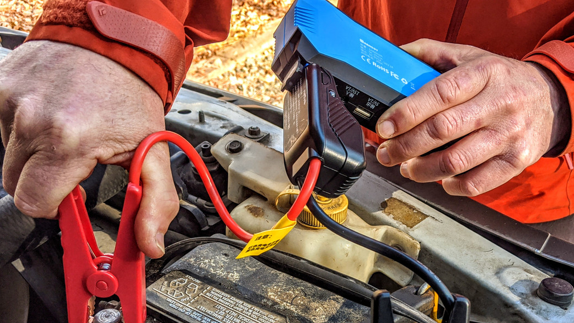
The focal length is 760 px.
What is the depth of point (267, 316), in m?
0.481
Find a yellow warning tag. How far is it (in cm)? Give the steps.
Pixel: (267, 238)
Opposite edges: (236, 259), (295, 221)
Size in the image = √((295 - 236)² + (259 - 221)²) = 70 px
Actual size ≈ 3.7 cm
Distance from the camera = focal length · actual size / size in the image = 760 · 3.7 / 70 = 40.2 cm
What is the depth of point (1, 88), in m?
0.417
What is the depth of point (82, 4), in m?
0.440
